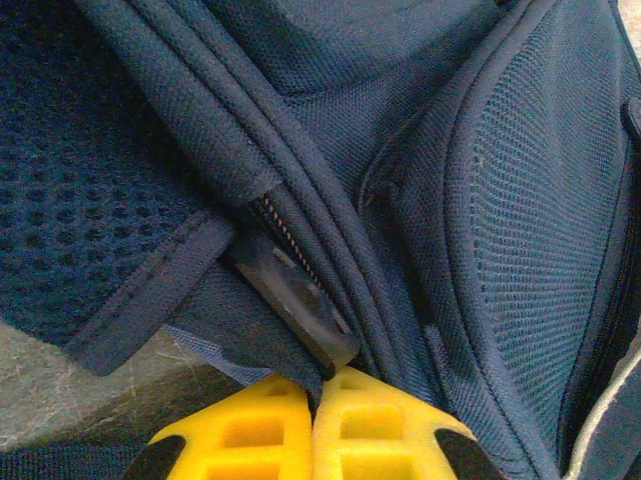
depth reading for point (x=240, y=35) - 3 inches
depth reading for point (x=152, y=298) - 3 inches
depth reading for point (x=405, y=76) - 5 inches
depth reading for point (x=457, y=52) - 5 inches
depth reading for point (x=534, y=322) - 5 inches
